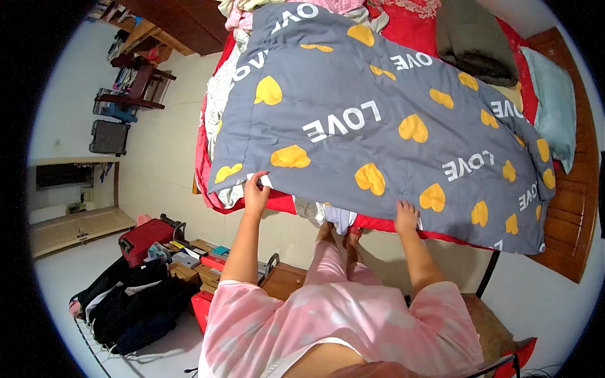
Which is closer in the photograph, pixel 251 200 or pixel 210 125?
pixel 251 200

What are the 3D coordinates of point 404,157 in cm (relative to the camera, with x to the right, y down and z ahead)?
(34.2, -15.3, 72.9)

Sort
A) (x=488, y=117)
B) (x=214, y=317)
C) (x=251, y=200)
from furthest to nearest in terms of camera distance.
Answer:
(x=488, y=117) → (x=251, y=200) → (x=214, y=317)

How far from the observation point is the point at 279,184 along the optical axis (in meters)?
0.59

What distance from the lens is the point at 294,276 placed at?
123.2 cm

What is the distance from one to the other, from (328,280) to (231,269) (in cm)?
38.9

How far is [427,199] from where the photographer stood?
731 millimetres

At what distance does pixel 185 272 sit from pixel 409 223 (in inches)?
52.09

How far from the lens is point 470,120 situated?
0.66 m

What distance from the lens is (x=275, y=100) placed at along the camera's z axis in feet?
2.10

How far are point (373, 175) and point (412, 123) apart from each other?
29.2 cm

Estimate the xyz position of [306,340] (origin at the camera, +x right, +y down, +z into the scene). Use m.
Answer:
(-0.020, 0.213, 0.225)

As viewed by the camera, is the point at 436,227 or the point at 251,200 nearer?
the point at 251,200

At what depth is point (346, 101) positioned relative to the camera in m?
0.67

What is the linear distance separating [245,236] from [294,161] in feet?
0.98

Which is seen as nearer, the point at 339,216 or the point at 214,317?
the point at 214,317

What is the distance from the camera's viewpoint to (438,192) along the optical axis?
0.72 m

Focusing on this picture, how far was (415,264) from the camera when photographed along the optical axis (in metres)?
0.45

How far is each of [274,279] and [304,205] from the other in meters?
0.67

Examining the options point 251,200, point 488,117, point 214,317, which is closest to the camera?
point 214,317

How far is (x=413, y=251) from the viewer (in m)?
0.49

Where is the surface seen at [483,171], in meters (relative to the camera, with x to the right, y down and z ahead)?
(0.781, -0.112, 0.676)

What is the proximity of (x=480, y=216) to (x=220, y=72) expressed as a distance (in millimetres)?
1488
